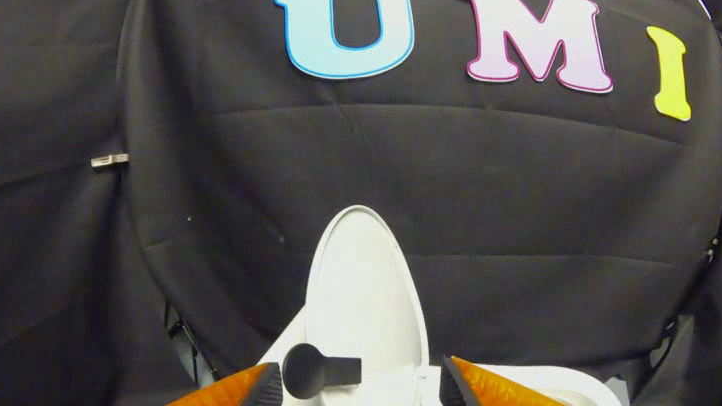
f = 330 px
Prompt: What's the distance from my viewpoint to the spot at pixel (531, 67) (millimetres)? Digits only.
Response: 621

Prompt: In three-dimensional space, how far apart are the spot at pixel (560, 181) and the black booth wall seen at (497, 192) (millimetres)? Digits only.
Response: 167

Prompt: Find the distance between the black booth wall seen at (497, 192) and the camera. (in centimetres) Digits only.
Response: 72.1

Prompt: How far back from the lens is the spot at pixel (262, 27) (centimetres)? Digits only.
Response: 69.0

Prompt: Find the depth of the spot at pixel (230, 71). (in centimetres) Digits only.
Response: 73.3

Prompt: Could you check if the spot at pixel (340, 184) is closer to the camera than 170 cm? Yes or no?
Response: yes

